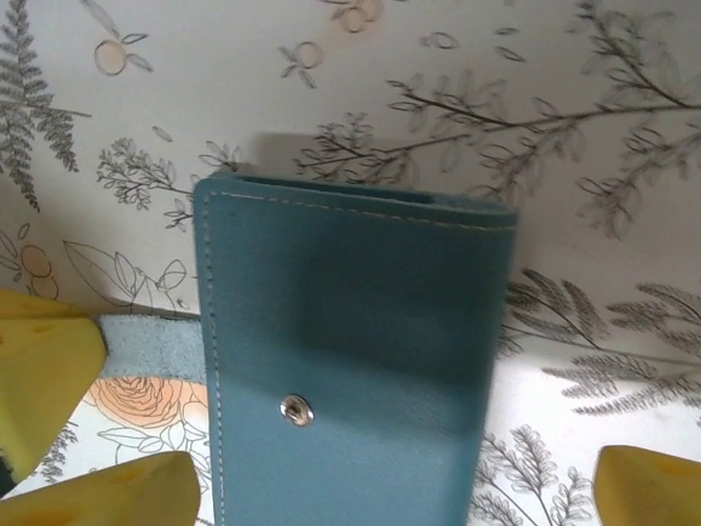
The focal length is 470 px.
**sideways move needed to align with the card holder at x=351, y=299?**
0.9cm to the left

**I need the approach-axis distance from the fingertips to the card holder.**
about 2.0cm

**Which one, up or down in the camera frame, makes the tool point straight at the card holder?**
up

